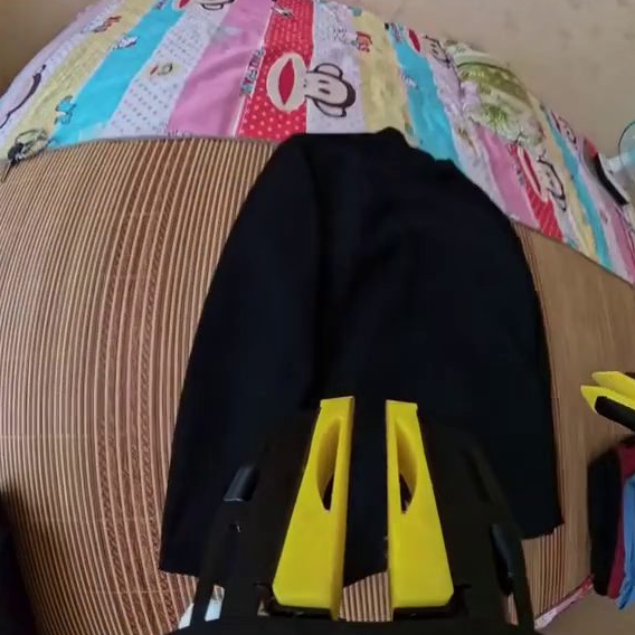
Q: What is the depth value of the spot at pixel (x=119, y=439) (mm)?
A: 235 mm
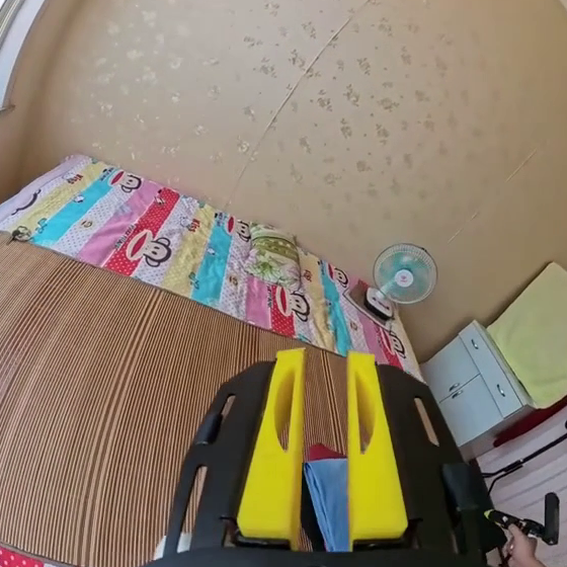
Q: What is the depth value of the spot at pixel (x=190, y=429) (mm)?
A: 482 mm
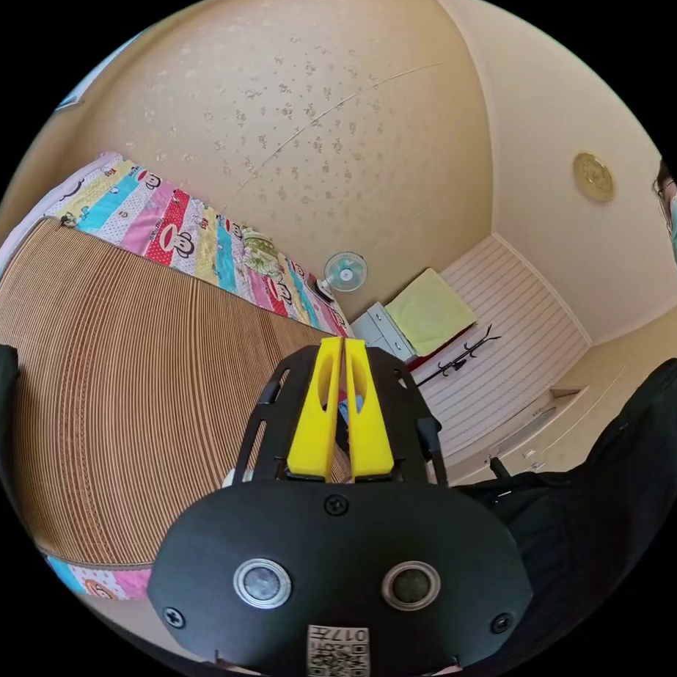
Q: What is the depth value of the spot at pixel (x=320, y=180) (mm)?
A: 978 mm
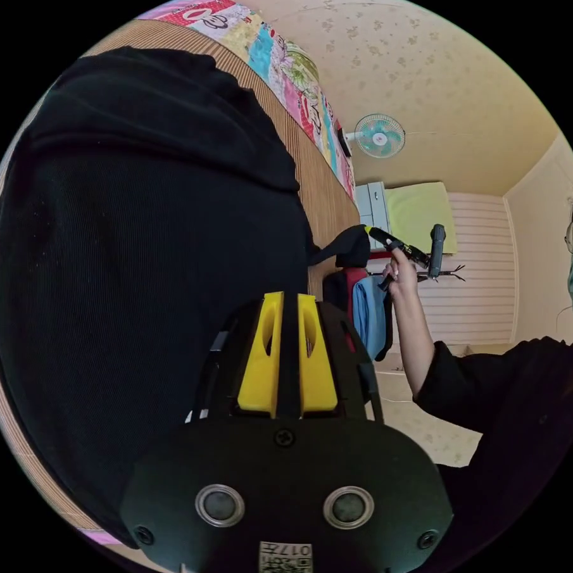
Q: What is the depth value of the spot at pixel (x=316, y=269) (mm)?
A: 420 mm
